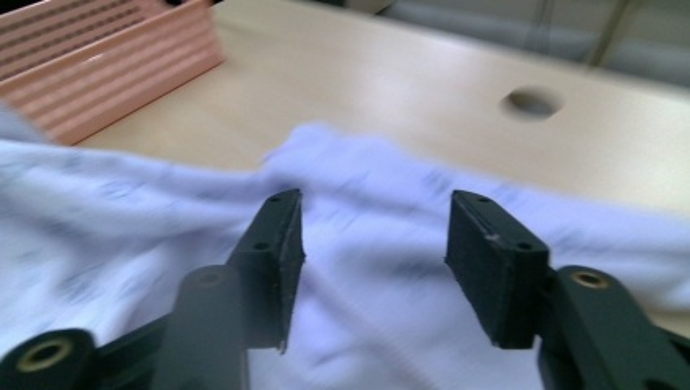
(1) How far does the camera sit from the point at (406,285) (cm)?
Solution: 20.7 cm
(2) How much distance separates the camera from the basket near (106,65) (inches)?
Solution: 14.3 in
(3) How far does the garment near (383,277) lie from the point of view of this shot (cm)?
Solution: 20.8 cm
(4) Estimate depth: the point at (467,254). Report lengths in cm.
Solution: 8.9 cm
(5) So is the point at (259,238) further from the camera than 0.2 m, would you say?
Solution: no
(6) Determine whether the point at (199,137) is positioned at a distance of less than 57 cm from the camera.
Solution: yes
